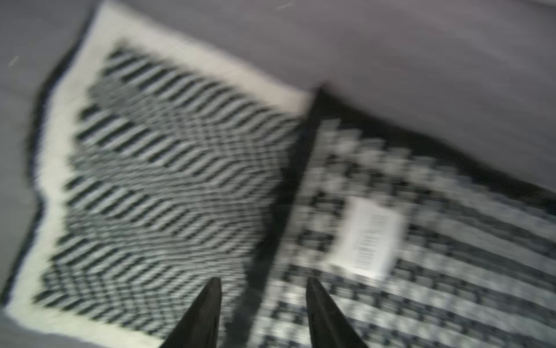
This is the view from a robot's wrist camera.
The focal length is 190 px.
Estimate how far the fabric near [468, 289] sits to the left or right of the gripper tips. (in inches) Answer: 6.1 right
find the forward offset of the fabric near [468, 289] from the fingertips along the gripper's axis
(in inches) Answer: 1.5
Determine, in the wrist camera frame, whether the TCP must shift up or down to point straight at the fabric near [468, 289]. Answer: down
